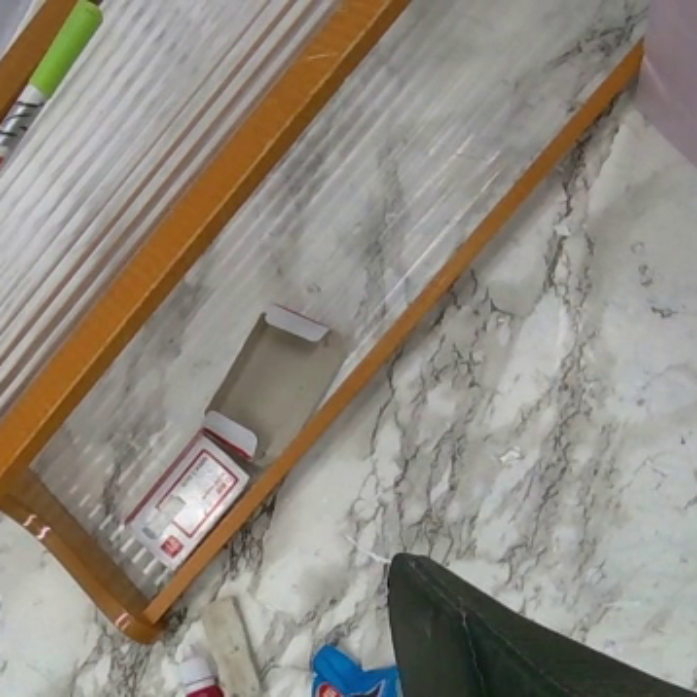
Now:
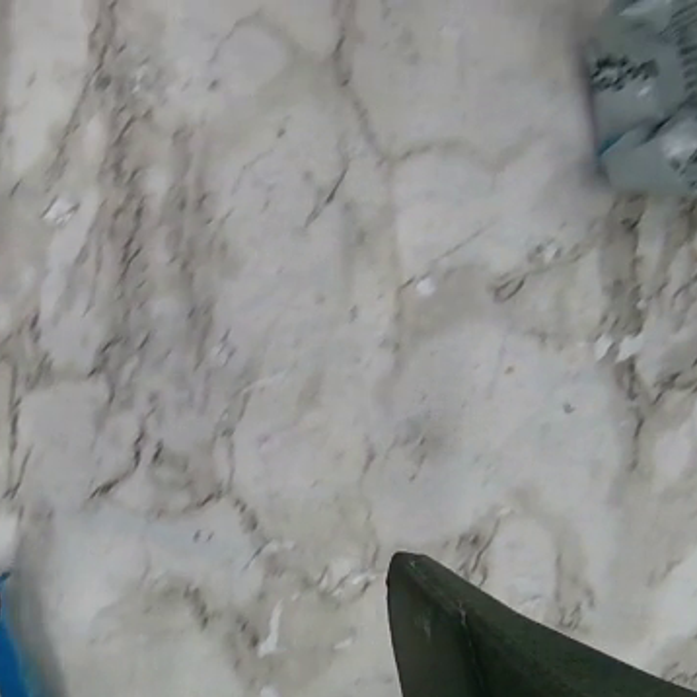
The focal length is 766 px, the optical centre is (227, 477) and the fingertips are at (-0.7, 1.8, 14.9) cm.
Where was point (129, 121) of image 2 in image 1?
[574, 413]
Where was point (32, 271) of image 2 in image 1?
[481, 488]
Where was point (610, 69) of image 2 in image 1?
out of view
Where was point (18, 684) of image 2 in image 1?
out of view
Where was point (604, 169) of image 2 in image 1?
out of view
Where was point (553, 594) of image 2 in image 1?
out of view
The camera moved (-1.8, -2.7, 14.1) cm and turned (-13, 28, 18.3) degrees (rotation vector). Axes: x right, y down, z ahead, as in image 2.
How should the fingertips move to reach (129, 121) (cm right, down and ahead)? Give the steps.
Match in image 1: (574, 413)
Lens distortion: small
With the camera's turn undone = (574, 413) rotated by (13, -28, -18.3) degrees = (127, 198)
Disparity in y = 198 − 121 = 77 px
Pixels from centre = 198 − 477 = -279 px
Depth = (focal length × move down − pixels from centre × move ahead) / disparity = (766 × (-2.7) − (-279) × 14.1) / 77 = (-2068.2 − (-3933.9)) / 77 = 1865.7 / 77 = 24.2 cm
Right of the camera = (x − centre x) × depth / focal length = (129 − 227) × 24.2 / 766 = -3.1 cm
Down from the camera = (y − centre y) × depth / focal length = (121 − 477) × 24.2 / 766 = -11.2 cm
Offset = (right, down, depth) − fingertips = (-3.1, -11.2, 24.2) − (-0.7, 1.8, 14.9) = (-2.4, -13.0, 9.3) cm
Would the fingertips close on that exact spot? no
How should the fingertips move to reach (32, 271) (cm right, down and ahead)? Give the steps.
Match in image 1: (481, 488)
Lens distortion: small, but there's too little parallax to triangulate reliably
Depth by eye ≈ 24.3 cm
Right of the camera = (x − centre x) × depth / focal length = (32 − 227) × 24.3 / 766 = -6.2 cm
Down from the camera = (y − centre y) × depth / focal length = (271 − 477) × 24.3 / 766 = -6.5 cm
Offset = (right, down, depth) − fingertips = (-6.2, -6.5, 24.3) − (-0.7, 1.8, 14.9) = (-5.5, -8.3, 9.4) cm
Would the fingertips close on that exact spot? no
